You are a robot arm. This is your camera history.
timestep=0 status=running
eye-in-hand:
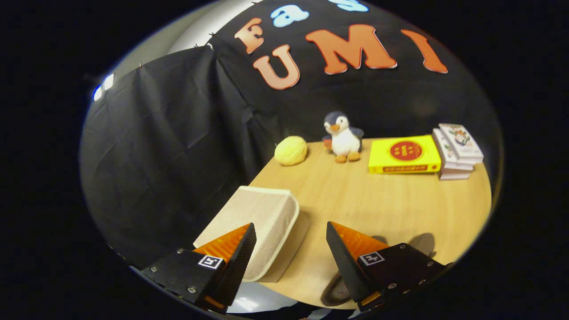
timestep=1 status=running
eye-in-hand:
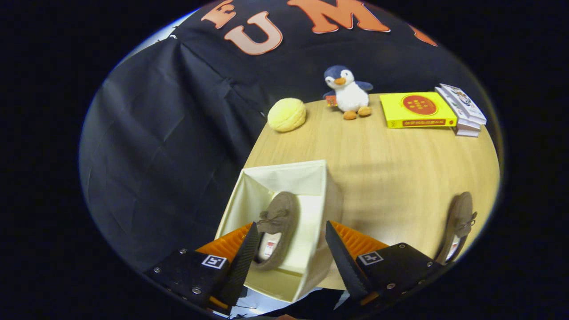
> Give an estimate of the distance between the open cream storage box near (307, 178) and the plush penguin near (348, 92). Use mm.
The estimated distance from the plush penguin near (348, 92) to the open cream storage box near (307, 178) is 392 millimetres.
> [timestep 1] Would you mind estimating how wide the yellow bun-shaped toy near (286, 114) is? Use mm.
The yellow bun-shaped toy near (286, 114) is roughly 155 millimetres across.
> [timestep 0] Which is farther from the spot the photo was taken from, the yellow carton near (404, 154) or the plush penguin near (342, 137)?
Between the yellow carton near (404, 154) and the plush penguin near (342, 137), the more distant from the lens is the plush penguin.
